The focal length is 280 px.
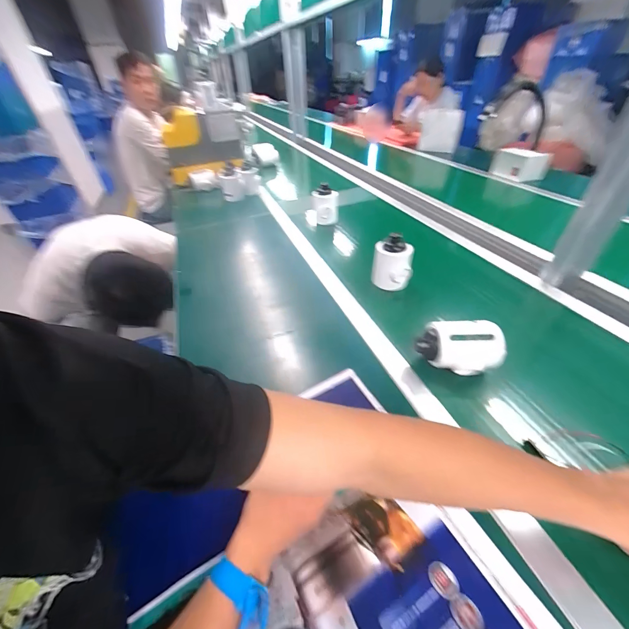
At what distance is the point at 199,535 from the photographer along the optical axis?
1.015 ft

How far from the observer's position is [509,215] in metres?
1.30

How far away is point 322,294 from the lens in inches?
25.81

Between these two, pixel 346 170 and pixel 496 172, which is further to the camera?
pixel 346 170

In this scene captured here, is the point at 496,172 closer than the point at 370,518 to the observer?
No

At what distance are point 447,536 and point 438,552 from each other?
2.0cm

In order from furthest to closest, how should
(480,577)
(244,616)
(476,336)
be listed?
(476,336) > (480,577) > (244,616)

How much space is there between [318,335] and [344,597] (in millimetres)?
379

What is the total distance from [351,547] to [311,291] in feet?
1.56

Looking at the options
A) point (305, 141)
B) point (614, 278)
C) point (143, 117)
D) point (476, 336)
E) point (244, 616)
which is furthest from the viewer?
point (305, 141)

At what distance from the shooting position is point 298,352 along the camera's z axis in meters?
0.56

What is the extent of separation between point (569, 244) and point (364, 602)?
0.71m

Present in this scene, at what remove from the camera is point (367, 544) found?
313mm

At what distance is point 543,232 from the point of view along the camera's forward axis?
4.075 ft

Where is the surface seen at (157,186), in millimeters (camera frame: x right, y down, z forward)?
(-936, -758, 1687)

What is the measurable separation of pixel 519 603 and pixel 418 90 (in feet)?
7.46

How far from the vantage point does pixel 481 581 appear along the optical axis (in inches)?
11.29

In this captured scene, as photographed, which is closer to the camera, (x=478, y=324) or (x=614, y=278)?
(x=478, y=324)

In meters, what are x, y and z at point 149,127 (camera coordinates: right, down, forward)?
(-0.868, -0.980, 1.491)

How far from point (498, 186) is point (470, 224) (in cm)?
44.8

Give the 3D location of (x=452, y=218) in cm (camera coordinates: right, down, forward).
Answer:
(48.8, -33.8, 100.4)

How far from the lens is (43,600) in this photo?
191mm

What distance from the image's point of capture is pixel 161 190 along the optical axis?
170.1cm
